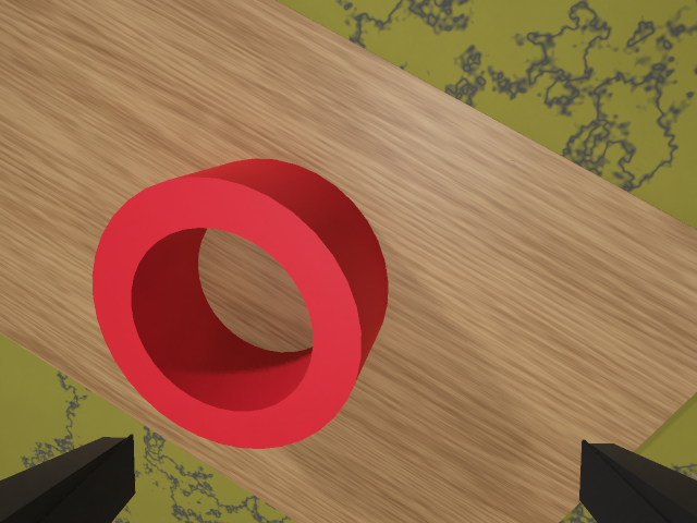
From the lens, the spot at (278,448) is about 10 in away.
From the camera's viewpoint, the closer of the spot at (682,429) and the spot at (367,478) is the spot at (682,429).
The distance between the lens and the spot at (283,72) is 8 in.
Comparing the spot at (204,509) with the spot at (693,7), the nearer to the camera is the spot at (693,7).
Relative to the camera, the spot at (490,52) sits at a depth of 7 in.
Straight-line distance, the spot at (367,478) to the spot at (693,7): 9 in.
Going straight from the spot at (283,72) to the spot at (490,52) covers 3 in.
